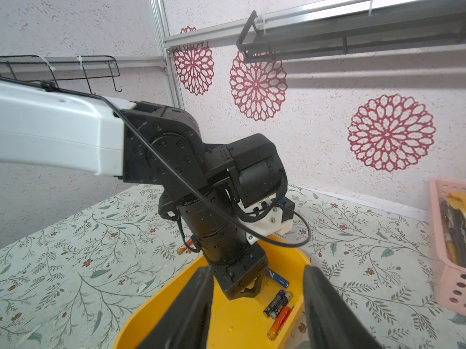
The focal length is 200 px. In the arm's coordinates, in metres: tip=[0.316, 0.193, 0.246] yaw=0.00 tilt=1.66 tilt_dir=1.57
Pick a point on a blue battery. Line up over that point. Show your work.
Blue battery: at (274, 276)
Going straight down, the gripper lands: below the picture
Error right in the picture ≈ 0.008 m
Error up in the picture ≈ 0.190 m
Picture right, in the arm's axes = (cos(yaw), sin(yaw)) = (cos(0.00), sin(0.00)) = (1.000, 0.000)
Picture up, in the arm's axes = (-sin(yaw), cos(yaw)) = (0.000, 1.000)
Move = error right * picture right + error up * picture up = 0.008 * (1.000, 0.000) + 0.190 * (0.000, 1.000) = (0.008, 0.190) m
Target = tip + move = (0.316, 0.193) + (0.008, 0.190) = (0.324, 0.383) m
Length of the move = sqrt(0.008^2 + 0.190^2) = 0.190 m
Lined up before the move (within 0.02 m)? 0.190 >= 0.02, so no
